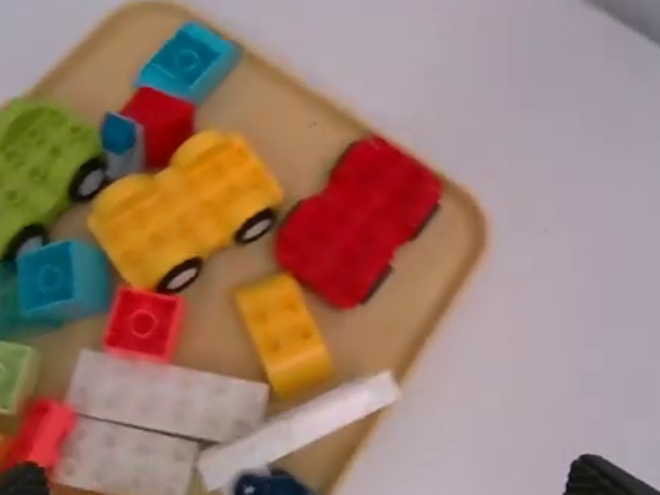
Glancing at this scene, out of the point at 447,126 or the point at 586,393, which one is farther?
the point at 447,126

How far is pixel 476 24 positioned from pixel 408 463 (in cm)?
29.9

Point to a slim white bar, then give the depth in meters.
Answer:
(309, 429), 0.257 meters

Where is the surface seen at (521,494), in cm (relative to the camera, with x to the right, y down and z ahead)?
(10.1, 13.0, 30.1)

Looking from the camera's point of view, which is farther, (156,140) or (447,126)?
(447,126)

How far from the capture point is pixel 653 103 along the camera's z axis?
0.41 metres

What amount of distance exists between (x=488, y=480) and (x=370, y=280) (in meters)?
0.12

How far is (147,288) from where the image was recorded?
0.29 metres

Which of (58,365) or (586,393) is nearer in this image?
(58,365)

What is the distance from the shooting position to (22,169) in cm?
29.4

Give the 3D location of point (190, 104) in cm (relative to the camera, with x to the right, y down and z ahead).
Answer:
(-7.6, -7.7, 31.6)

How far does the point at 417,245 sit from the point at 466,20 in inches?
7.09

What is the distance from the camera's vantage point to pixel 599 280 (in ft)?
1.16

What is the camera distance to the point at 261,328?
291 millimetres

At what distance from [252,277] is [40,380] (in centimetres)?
12.2

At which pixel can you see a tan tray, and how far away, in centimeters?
[438, 273], 33.4 centimeters

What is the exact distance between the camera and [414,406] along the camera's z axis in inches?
12.21

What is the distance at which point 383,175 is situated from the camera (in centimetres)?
31.9

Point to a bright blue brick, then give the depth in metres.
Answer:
[186, 62], 0.340 metres

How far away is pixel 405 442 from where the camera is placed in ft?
0.99
